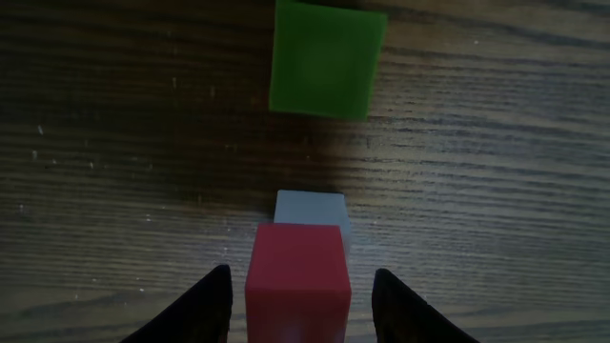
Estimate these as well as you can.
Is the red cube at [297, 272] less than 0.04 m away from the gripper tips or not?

yes

